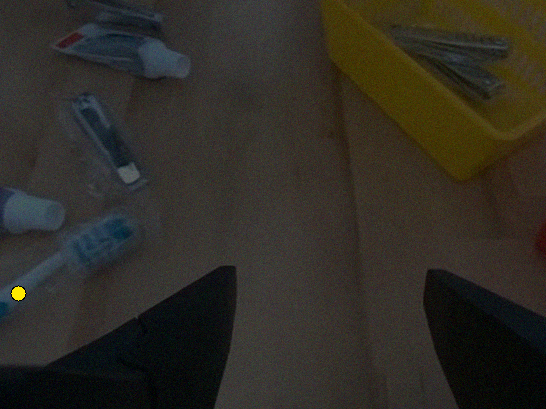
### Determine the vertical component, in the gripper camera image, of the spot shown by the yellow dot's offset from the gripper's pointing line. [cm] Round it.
down by 5

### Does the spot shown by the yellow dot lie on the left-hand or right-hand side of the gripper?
left

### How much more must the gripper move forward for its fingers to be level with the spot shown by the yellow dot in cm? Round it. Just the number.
8

